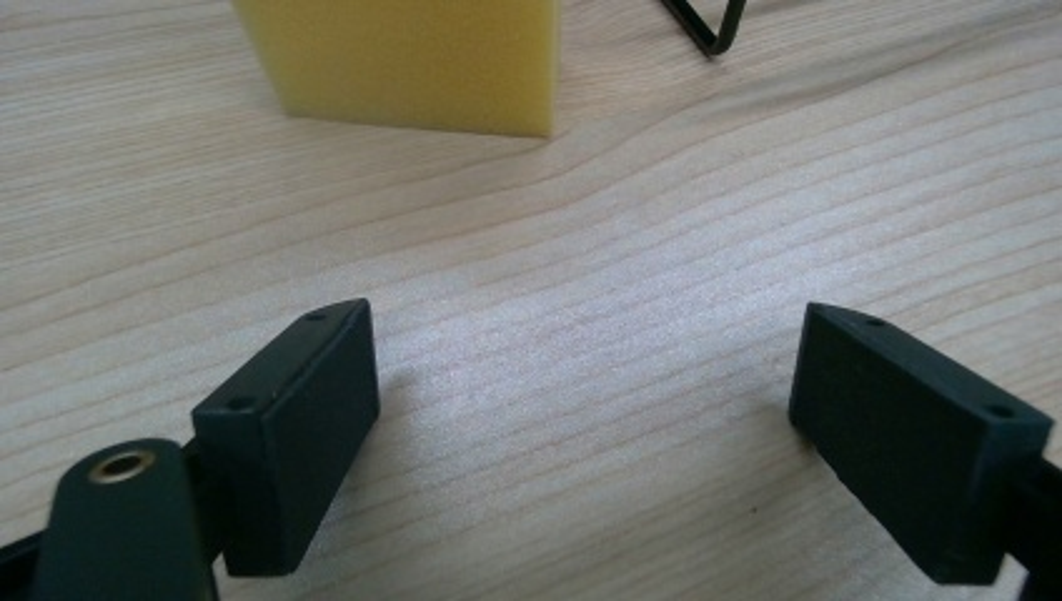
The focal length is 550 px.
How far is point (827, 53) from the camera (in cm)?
15.2
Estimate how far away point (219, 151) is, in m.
0.133
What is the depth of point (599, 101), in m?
0.142
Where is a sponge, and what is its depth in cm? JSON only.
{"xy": [409, 63], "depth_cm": 11.9}
